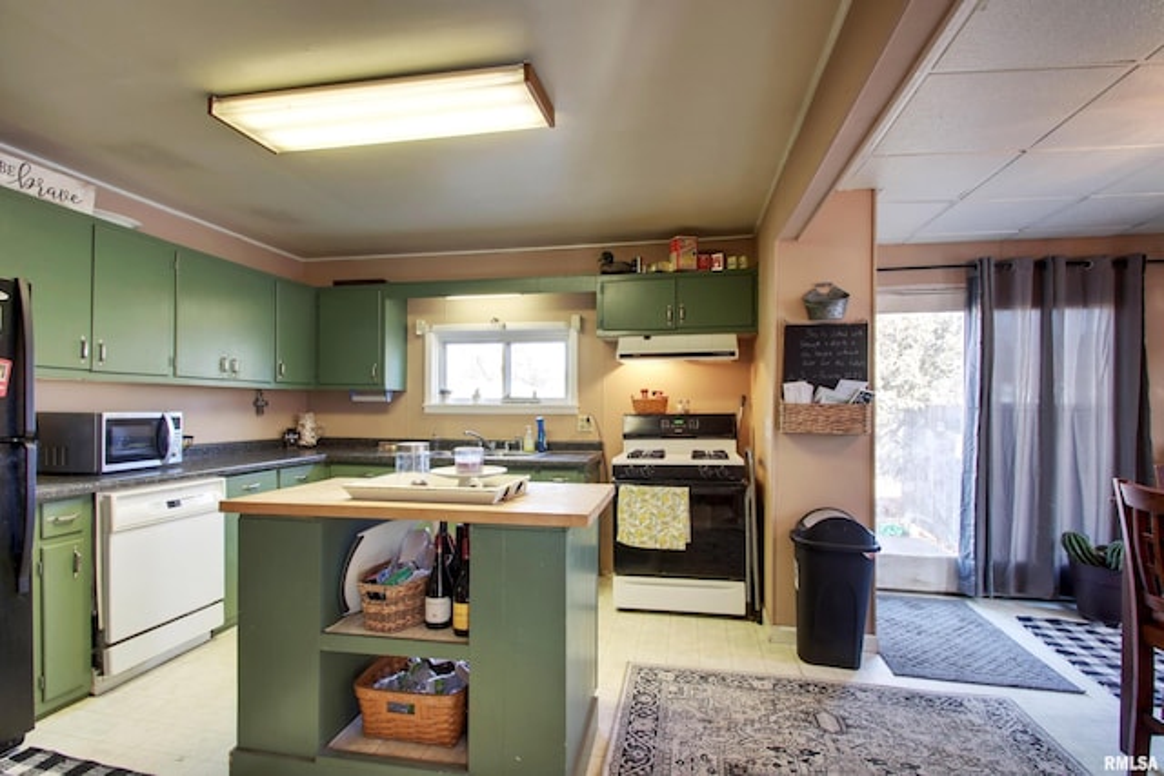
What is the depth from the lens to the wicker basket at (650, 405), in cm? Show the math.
Edge pixels: (632, 405), (668, 404)
Actual size across the line of sight ≈ 26.0 cm
Apparent size = √((668 − 632)² + (405 − 404)²) = 36 px
Focal length ≈ 550 px
Distance from the camera = focal length × actual size ÷ apparent size = 550 × 26.0 ÷ 36 = 397.2 cm
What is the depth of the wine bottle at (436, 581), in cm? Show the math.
Edge pixels: (439, 522), (439, 629)
Actual size across the line of sight ≈ 33.8 cm
Apparent size = 629 − 522 = 107 px
Distance from the camera = focal length × actual size ÷ apparent size = 550 × 33.8 ÷ 107 = 173.7 cm
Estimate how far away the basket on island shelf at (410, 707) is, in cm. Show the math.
Edge pixels: (356, 700), (467, 700)
Actual size across the line of sight ≈ 35.0 cm
Apparent size = 467 − 356 = 111 px
Distance from the camera = focal length × actual size ÷ apparent size = 550 × 35.0 ÷ 111 = 173.4 cm
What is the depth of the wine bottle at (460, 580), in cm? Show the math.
Edge pixels: (461, 524), (460, 636)
Actual size across the line of sight ≈ 34.4 cm
Apparent size = √((461 − 460)² + (636 − 524)²) = 112 px
Distance from the camera = focal length × actual size ÷ apparent size = 550 × 34.4 ÷ 112 = 168.9 cm
